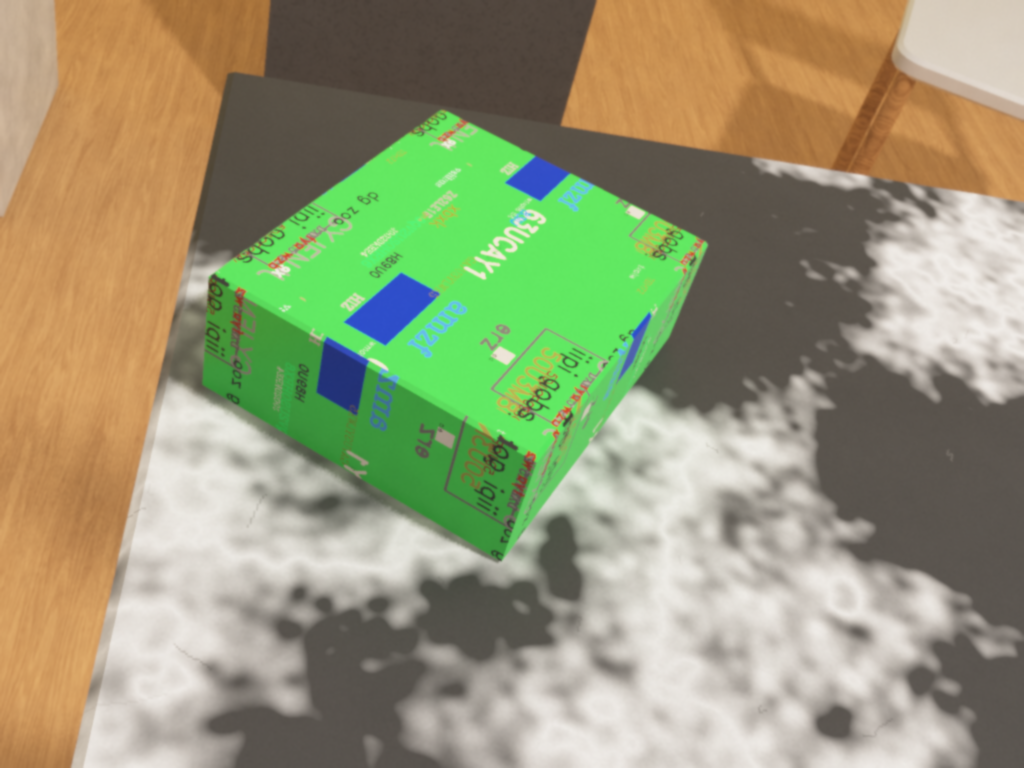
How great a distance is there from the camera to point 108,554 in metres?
1.273

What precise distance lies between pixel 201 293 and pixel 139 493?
0.055m

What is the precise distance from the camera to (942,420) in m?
0.274

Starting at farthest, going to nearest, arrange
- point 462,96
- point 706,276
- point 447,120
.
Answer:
1. point 462,96
2. point 706,276
3. point 447,120

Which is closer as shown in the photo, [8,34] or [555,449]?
[555,449]

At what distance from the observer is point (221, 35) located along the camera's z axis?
2088 mm

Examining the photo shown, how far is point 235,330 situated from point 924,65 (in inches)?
60.08

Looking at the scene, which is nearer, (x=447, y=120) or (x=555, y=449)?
(x=555, y=449)

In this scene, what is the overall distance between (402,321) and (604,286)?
4.4cm

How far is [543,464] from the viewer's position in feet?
0.664

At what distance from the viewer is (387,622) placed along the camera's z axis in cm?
20.1

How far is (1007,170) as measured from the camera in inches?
94.15

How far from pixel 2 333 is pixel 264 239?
138.3cm

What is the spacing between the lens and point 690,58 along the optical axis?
7.985 feet

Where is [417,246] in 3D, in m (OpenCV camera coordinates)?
(-0.019, -0.027, 0.228)

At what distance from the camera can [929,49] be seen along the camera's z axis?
1.585 metres

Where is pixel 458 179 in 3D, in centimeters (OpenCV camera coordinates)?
(-1.1, -4.4, 24.8)
